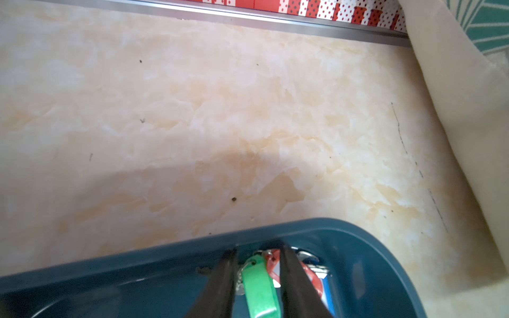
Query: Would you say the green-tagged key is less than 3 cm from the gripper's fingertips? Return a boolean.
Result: False
